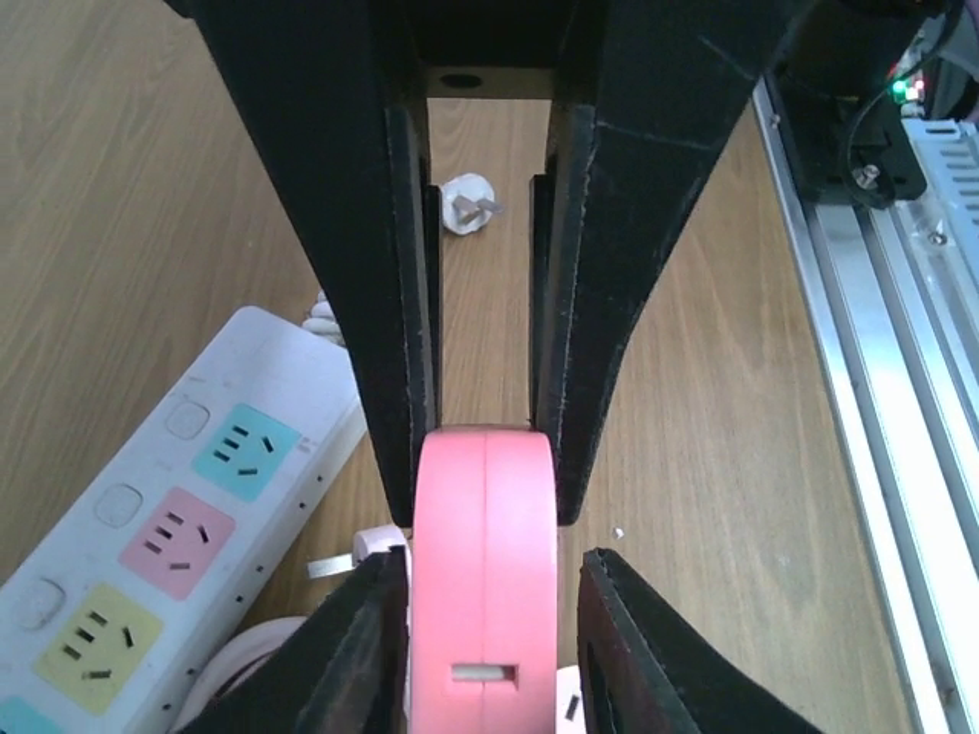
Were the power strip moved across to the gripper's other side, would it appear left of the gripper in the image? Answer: No
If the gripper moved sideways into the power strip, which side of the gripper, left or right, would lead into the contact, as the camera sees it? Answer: Left
